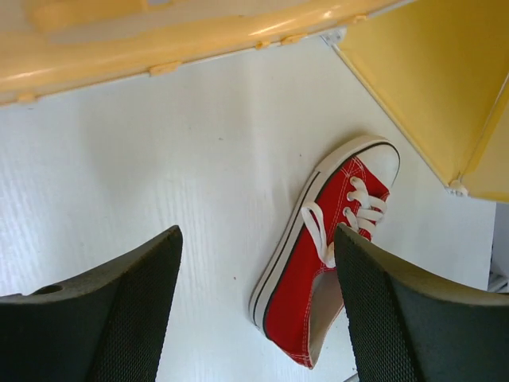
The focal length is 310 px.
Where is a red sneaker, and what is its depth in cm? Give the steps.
Pixel: (296, 302)
Opposite edges: (276, 344), (376, 136)
Apparent span = sqrt((376 - 276)^2 + (344 - 136)^2) = 231 px
Actual span: about 23.9 cm
Depth = focal length * actual span / apparent span = 310 * 23.9 / 231 = 32.1 cm
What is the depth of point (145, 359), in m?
0.102
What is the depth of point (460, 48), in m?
0.446
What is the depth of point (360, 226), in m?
0.324
